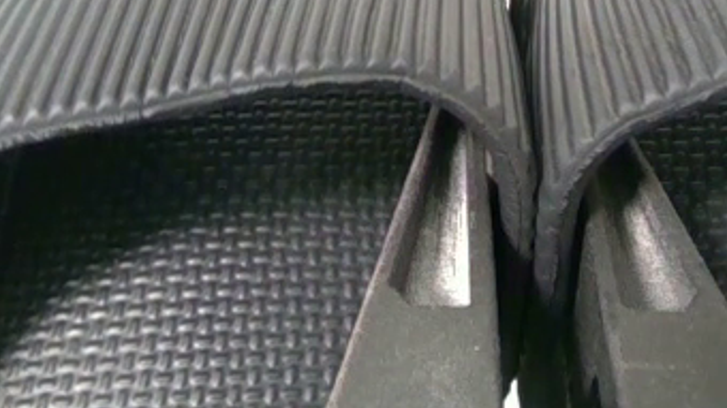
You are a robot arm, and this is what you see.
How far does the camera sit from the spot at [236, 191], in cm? 11.2cm or so.
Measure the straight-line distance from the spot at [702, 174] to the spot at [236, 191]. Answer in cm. Around 7.2cm.
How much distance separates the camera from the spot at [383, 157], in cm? Estimated at 11.2cm.
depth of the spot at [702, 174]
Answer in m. Maybe 0.100m.
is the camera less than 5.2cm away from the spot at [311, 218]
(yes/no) no
